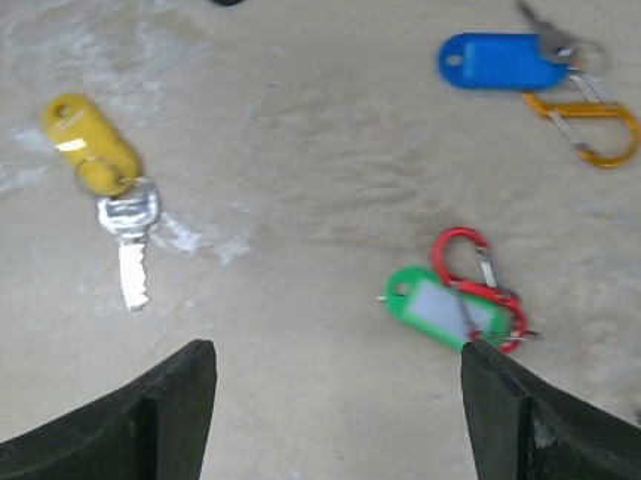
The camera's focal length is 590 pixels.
When the yellow-tagged key at (106, 163) is moved to the red clip at (488, 289), does it go right or left in the photo?
right

Does the yellow-tagged key at (106, 163) measure wider than 1 cm?
Yes.

For moving the red clip at (488, 289) to the yellow-tagged key at (106, 163), state the direction in the image: up or down.
up

